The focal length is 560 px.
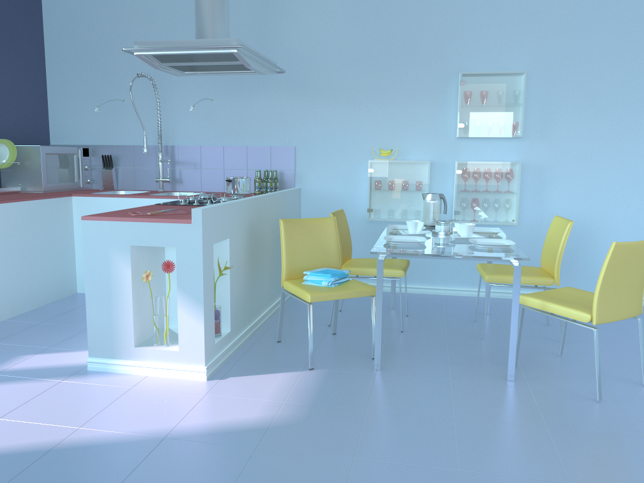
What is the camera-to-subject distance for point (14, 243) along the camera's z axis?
3567 mm

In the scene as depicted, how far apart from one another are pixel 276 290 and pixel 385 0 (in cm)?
225

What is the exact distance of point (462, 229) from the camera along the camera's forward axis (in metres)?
3.11

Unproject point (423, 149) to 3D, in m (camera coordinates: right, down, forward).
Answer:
(0.76, -0.69, 4.19)

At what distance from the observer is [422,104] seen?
414cm

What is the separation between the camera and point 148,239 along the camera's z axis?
8.41ft

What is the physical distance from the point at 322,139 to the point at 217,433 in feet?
8.90

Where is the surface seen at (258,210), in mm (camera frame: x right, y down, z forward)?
(-377, -186, 3329)

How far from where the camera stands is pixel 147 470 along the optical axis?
1.85m

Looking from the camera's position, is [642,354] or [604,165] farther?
[604,165]

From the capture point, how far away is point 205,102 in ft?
14.6

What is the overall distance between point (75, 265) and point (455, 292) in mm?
2886

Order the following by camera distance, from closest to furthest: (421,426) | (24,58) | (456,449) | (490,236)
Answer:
(456,449), (421,426), (490,236), (24,58)

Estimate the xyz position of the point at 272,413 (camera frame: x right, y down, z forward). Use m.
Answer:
(-0.20, 0.70, 2.27)

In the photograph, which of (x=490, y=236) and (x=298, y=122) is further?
(x=298, y=122)

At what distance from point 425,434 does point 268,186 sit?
250 centimetres

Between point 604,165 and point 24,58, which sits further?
point 24,58

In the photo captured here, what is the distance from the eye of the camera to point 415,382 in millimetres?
2602

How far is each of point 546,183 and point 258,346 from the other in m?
2.43

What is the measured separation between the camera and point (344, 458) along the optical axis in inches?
76.2

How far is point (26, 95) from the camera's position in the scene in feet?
14.7

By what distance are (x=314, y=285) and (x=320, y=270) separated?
0.13m

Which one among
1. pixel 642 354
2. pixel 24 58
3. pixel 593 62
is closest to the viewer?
pixel 642 354
